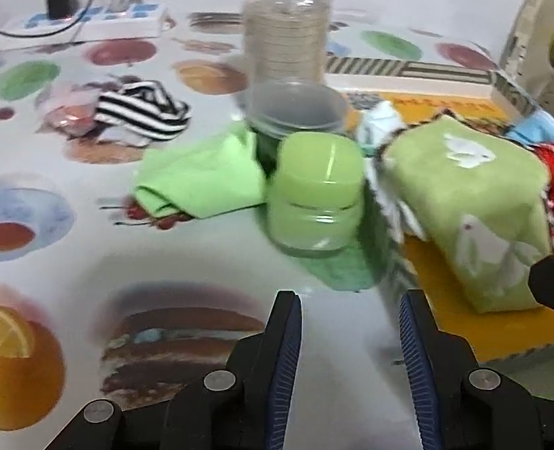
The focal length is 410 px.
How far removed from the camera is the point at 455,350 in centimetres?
8.8

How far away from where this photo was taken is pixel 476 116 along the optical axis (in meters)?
0.38

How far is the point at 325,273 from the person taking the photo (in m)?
0.24

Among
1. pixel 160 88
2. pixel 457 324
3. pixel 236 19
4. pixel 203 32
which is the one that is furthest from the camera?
pixel 236 19

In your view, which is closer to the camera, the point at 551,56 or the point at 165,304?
the point at 165,304

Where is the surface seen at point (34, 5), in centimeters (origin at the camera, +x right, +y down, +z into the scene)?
(-41.5, -33.7, 50.7)

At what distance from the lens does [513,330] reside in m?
0.21

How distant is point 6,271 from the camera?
0.695 feet

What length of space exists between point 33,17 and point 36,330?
495mm

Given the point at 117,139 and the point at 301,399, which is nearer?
the point at 301,399

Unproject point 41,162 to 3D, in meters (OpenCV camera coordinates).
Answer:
(-0.189, -0.044, 0.282)

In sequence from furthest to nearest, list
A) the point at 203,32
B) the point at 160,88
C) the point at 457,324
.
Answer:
the point at 203,32, the point at 160,88, the point at 457,324

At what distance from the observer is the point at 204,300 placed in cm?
21.7

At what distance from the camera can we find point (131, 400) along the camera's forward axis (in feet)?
0.57

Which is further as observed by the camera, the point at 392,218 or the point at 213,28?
the point at 213,28

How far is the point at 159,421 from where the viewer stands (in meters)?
0.08

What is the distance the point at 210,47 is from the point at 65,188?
27.7 centimetres

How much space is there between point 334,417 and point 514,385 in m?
0.12

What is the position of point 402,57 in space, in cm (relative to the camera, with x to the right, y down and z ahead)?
(16.2, -22.3, 49.0)

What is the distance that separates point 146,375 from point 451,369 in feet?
0.49

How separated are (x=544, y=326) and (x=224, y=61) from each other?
40.3 cm

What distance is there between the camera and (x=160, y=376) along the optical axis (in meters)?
0.18

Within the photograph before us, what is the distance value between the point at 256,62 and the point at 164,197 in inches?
5.03
